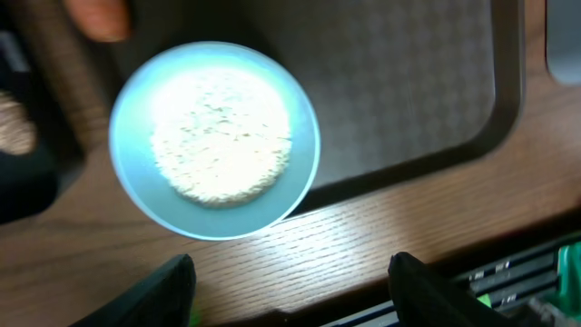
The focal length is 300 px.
(1) What is the vector from the point where the gripper's fingertips close together to the rice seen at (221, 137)? Camera axes: x right, y forward, z up. Unit: centimeters.
Solution: [-4.9, 10.9, 5.2]
